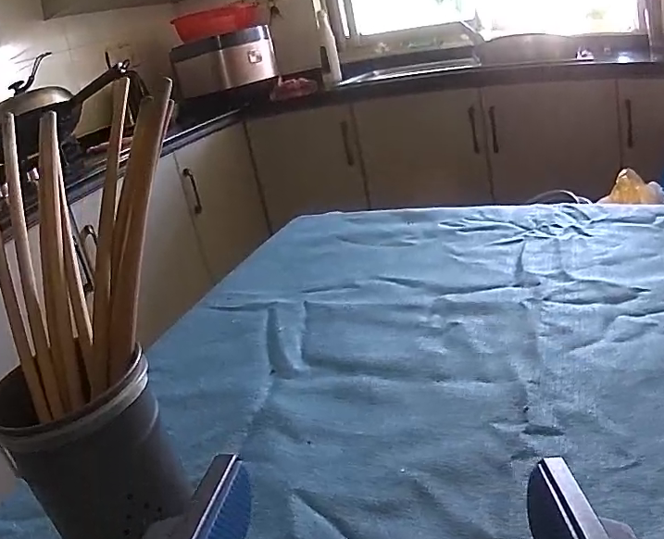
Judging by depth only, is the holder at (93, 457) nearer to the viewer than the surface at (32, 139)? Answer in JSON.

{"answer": true}

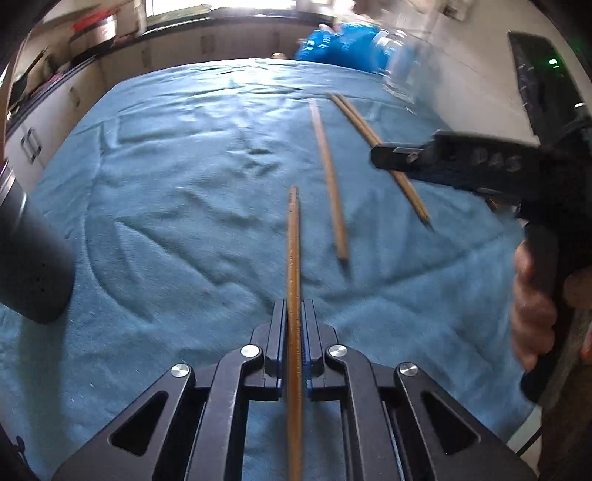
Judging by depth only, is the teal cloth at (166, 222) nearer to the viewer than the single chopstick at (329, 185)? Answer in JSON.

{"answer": true}

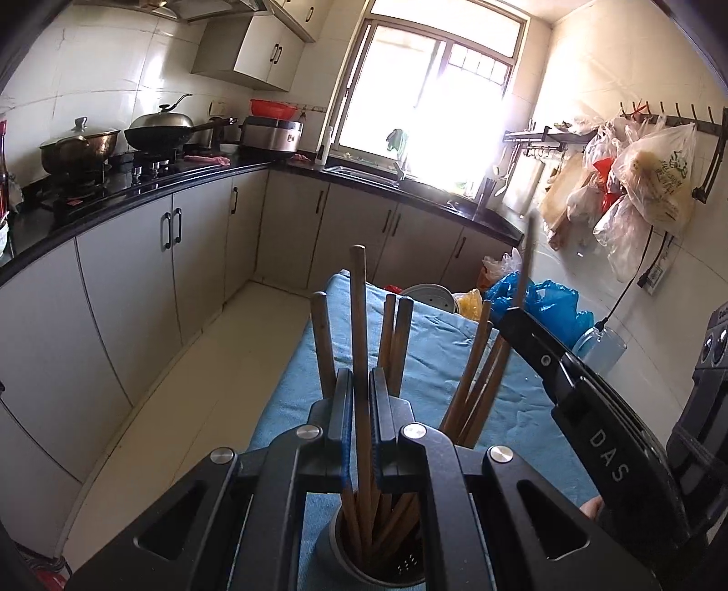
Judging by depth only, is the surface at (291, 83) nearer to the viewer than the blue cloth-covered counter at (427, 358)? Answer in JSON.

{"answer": false}

